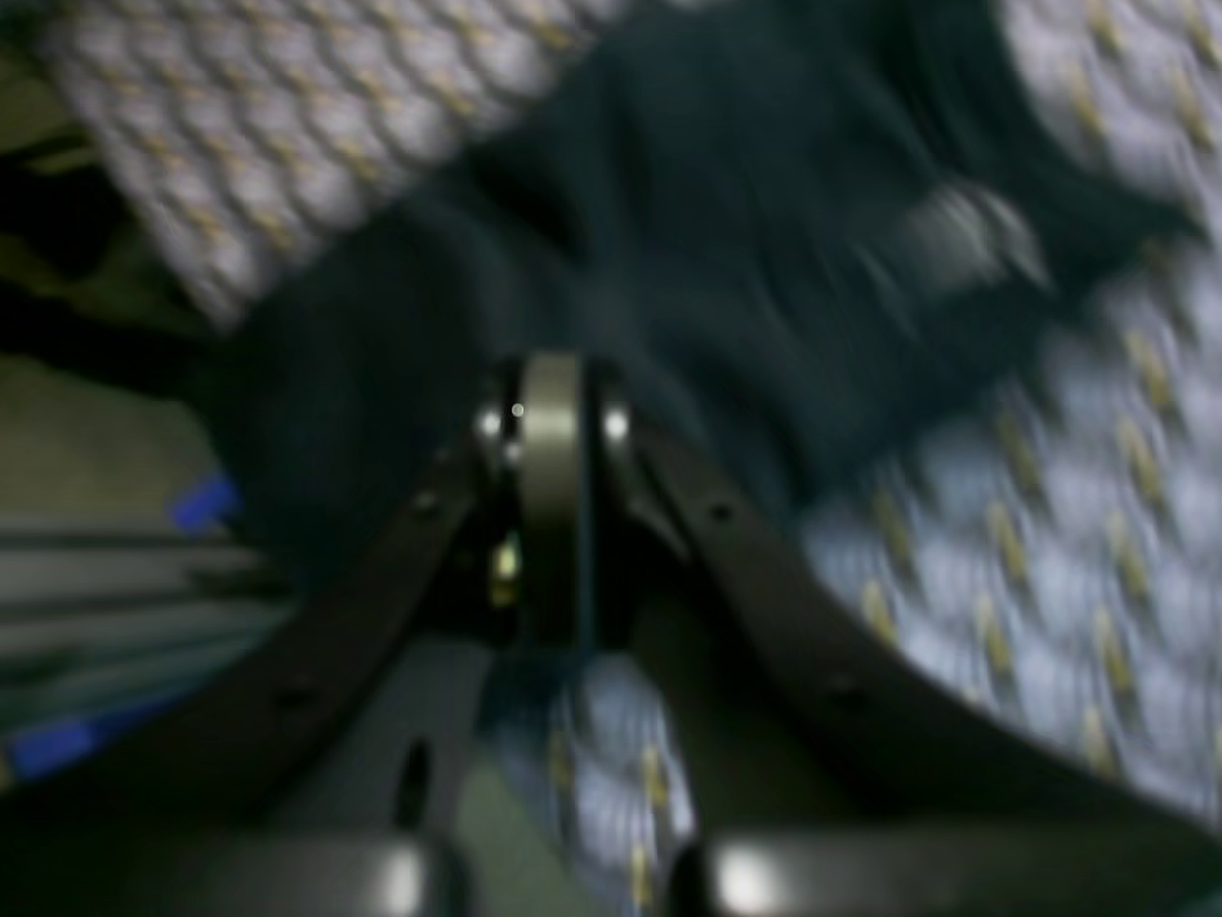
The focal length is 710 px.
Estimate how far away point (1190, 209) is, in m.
0.187
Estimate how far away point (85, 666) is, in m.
0.243
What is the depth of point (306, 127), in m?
0.257
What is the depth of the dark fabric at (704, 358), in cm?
22.6
